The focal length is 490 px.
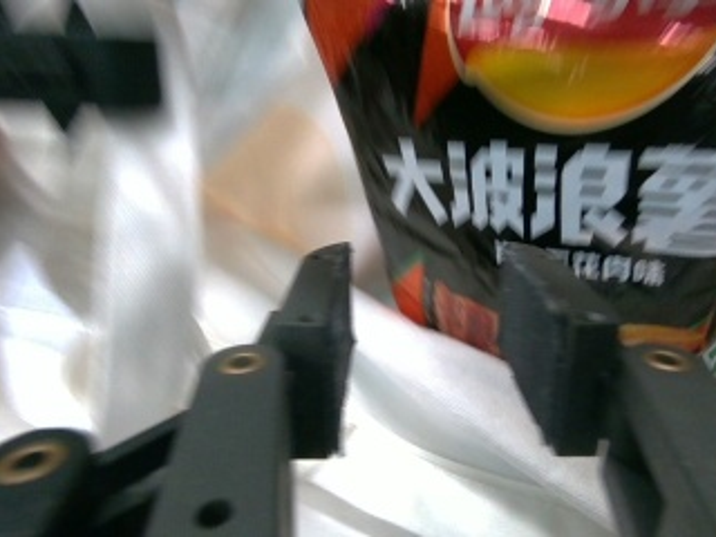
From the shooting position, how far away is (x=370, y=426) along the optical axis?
8.37 inches

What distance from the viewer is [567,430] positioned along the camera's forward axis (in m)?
0.076

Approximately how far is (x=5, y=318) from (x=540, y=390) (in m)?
0.460

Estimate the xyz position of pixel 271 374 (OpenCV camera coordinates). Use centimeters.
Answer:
(-1.2, 1.5, 6.8)

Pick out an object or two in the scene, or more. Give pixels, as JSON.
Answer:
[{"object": "bag fabric", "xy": [430, 430]}]

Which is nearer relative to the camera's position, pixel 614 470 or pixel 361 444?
pixel 614 470

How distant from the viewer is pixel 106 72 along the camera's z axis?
0.351 ft

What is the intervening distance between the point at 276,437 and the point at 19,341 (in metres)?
0.402

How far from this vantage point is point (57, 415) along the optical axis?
29.5cm

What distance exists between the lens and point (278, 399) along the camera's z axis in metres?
0.064

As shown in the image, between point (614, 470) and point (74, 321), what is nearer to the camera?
point (614, 470)

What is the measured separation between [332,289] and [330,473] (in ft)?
0.462

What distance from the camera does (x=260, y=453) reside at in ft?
0.181

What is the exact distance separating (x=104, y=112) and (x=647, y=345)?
4.63 inches

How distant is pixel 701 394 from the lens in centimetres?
6.0

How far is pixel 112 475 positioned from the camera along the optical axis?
63 millimetres

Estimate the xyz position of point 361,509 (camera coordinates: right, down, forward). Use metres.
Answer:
(0.002, 0.092, 0.186)

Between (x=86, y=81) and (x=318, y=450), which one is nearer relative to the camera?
(x=318, y=450)
